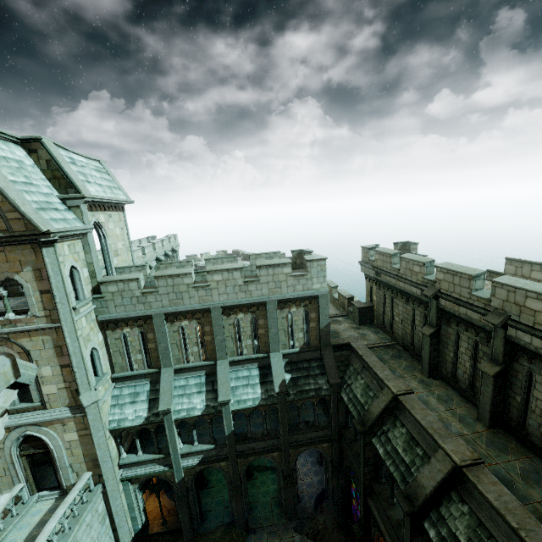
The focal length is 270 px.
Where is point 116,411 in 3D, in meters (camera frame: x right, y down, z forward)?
(-8.66, 7.85, 15.18)

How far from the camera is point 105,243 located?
16.8 m

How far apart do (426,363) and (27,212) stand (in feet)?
63.9

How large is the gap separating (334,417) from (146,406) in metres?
11.0

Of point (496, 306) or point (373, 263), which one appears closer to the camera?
point (496, 306)

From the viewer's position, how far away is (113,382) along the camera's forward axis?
15.8 m

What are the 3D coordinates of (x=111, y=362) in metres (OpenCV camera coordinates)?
(-9.31, 5.36, 15.80)

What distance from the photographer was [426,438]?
1070cm

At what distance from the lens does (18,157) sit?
40.7 ft

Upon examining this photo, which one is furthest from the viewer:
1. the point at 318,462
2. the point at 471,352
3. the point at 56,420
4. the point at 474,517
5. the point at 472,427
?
the point at 318,462

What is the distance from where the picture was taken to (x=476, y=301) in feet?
36.8

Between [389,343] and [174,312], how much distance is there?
45.1ft

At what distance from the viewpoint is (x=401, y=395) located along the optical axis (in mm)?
12156

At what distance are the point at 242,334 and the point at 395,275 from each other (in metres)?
9.99

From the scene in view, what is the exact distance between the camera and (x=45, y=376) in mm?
12742

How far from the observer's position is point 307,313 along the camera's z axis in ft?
54.3

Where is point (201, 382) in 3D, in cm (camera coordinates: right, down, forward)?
(-410, 661, 1609)

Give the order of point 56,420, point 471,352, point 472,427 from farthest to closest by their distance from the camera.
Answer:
point 56,420 > point 471,352 > point 472,427

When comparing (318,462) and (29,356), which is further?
(318,462)

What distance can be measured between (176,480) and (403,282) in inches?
699

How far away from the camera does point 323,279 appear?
52.6 ft

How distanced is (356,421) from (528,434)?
6241mm

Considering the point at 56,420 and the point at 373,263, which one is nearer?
the point at 56,420
